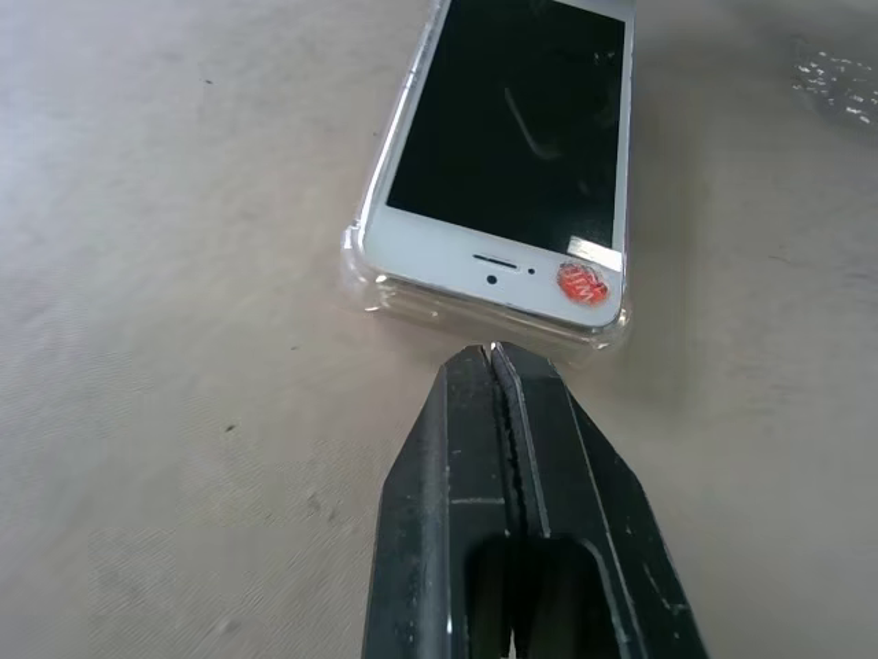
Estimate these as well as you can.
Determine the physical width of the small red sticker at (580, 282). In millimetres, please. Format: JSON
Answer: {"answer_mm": 12}
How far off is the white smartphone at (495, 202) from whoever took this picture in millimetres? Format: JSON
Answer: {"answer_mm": 131}
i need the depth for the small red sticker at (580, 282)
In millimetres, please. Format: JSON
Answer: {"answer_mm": 122}
